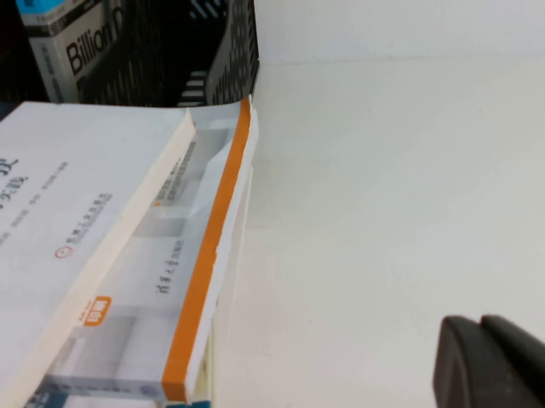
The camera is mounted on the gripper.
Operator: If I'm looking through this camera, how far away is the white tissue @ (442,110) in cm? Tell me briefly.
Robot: I don't see a white tissue.
Operator: Can the camera see the table right now? Write 1 for yes and 0 for no.
Robot: 1
